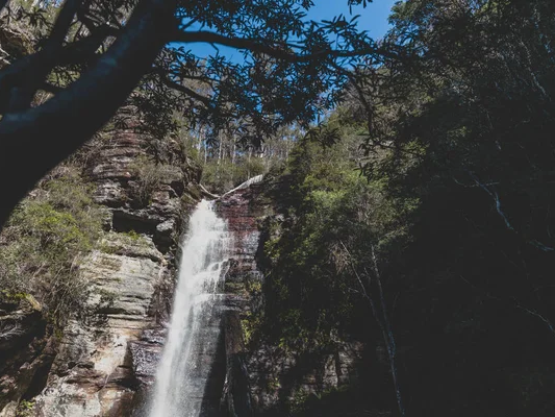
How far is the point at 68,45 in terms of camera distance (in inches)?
104

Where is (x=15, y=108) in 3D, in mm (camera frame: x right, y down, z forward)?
(-1075, -408, 1393)

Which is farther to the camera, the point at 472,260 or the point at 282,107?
the point at 472,260

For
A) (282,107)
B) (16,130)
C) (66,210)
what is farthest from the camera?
(66,210)

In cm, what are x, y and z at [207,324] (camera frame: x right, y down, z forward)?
(-241, 402, 1161)

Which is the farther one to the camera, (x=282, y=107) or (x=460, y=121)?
(x=460, y=121)

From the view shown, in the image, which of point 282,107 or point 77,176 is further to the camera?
point 77,176

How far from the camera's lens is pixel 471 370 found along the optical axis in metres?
6.77

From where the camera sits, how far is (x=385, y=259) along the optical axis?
9904 millimetres

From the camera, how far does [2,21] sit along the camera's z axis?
11683 mm

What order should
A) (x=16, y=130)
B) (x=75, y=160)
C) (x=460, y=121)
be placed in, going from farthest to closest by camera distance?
(x=75, y=160)
(x=460, y=121)
(x=16, y=130)

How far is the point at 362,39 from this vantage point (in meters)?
3.27

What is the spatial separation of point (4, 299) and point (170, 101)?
21.1 feet

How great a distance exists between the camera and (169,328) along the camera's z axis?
441 inches

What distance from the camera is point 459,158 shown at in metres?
7.64

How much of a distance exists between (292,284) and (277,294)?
0.67m

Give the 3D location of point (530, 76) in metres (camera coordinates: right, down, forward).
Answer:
(6.02, -3.13, 7.83)

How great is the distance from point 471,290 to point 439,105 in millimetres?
6018

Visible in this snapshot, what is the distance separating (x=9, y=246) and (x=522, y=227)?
11.7 metres

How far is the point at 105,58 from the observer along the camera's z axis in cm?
148

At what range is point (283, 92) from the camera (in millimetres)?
4152

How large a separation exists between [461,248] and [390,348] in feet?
10.4

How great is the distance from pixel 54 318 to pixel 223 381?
16.5 feet
